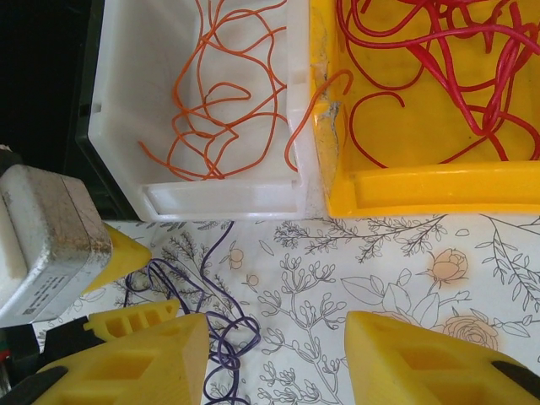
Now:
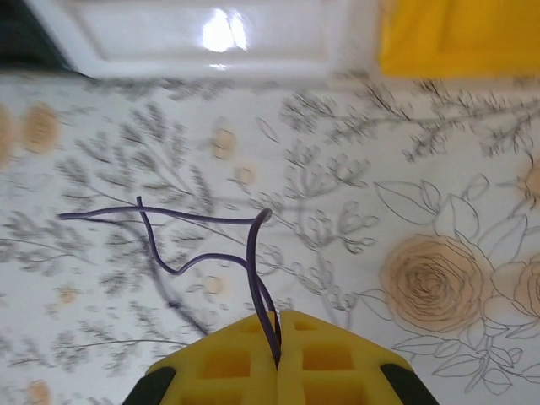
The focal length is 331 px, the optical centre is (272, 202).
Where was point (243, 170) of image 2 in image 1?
[252, 276]
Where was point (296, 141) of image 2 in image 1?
[286, 254]
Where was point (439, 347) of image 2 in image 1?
hidden
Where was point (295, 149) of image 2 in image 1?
[286, 259]
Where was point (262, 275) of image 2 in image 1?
[271, 352]
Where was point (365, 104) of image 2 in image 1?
[328, 228]
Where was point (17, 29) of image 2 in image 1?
[106, 199]
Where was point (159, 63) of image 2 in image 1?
[197, 215]
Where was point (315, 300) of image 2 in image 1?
[311, 368]
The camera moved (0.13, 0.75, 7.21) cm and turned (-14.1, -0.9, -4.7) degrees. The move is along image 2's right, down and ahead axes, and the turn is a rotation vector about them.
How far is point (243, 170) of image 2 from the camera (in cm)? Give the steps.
Same point in image 1: (252, 276)
Lens distortion: small
Corrected for the turn = (252, 276) rotated by (14.1, 0.9, 4.7) degrees = (255, 192)
Disparity in y = 192 - 170 = 22 px
Pixels from centre = 192 - 202 = -10 px
Depth = (focal length * move down - pixels from centre * move ahead) / disparity = (331 * 0.75 - (-10) * 7.21) / 22 = (248.25 - (-72.1)) / 22 = 320.35 / 22 = 14.6 cm
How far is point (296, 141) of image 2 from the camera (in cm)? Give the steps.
Same point in image 1: (286, 254)
Lens distortion: small
Corrected for the turn = (286, 254) rotated by (14.1, 0.9, 4.7) degrees = (290, 173)
Disparity in y = 173 - 141 = 32 px
Pixels from centre = 173 - 202 = -29 px
Depth = (focal length * move down - pixels from centre * move ahead) / disparity = (331 * 0.75 - (-29) * 7.21) / 32 = (248.25 - (-209.09)) / 32 = 457.34 / 32 = 14.3 cm
